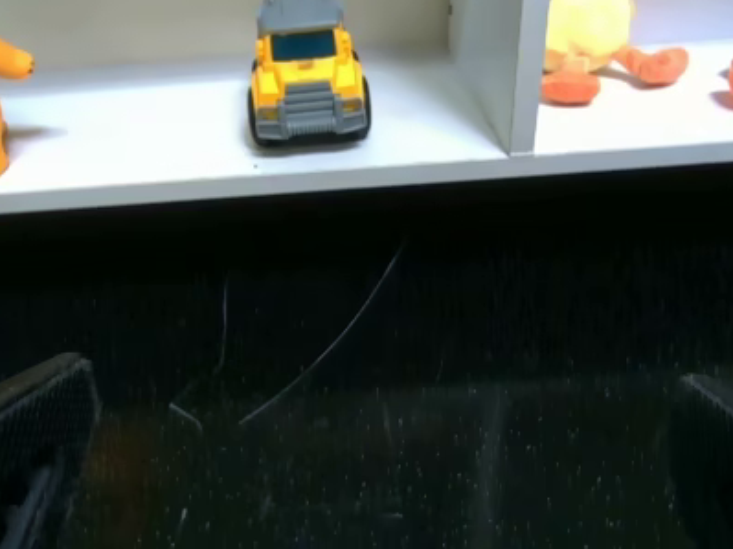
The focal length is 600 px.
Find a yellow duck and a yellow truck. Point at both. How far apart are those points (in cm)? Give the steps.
Yellow duck: at (592, 8), depth ≈ 33.6 cm
Yellow truck: at (311, 89), depth ≈ 29.9 cm
Gap in the image plane ≈ 16.6 cm
Depth gap = 33.6 − 29.9 = 3.7 cm
Total distance = √(gap in the image plane² + depth gap²) = √(16.6² + 3.7²) = 17.0 cm
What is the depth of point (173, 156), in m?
0.321
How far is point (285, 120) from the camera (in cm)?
30.1
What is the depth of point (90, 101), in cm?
39.7
